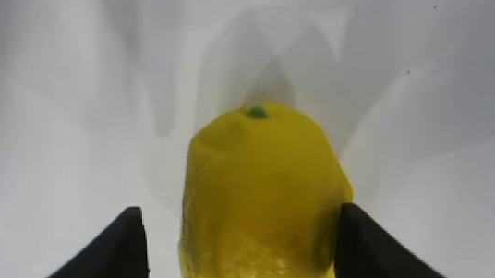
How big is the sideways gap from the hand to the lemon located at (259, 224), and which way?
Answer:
0.5 cm to the right
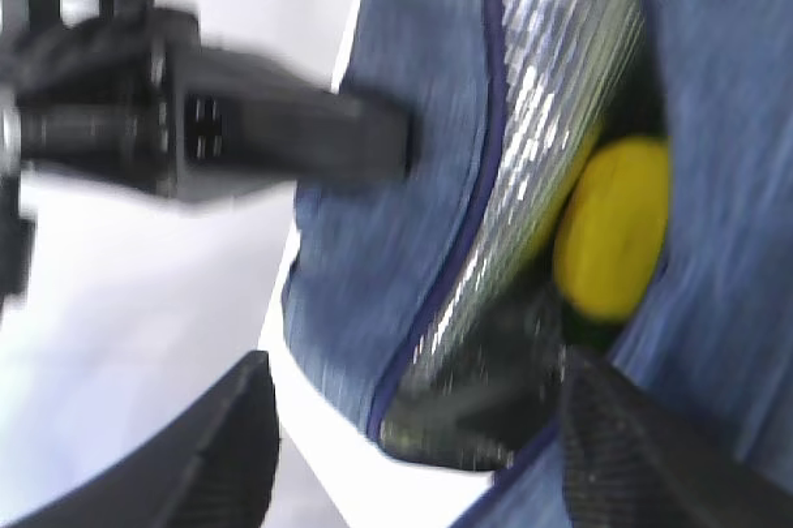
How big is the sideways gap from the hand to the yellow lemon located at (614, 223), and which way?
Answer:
6.6 cm to the right
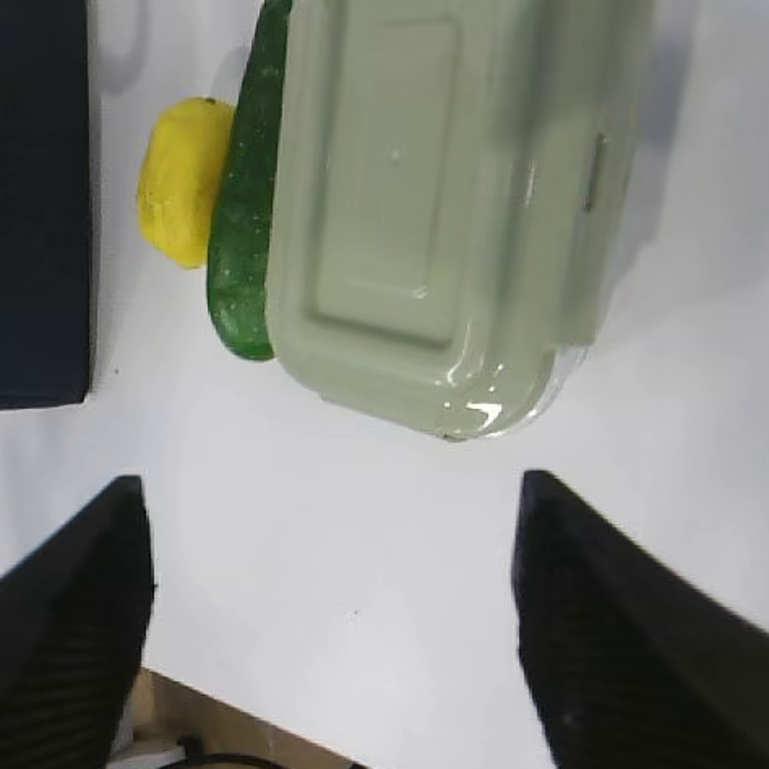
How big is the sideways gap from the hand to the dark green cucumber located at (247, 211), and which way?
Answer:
2.5 cm to the left
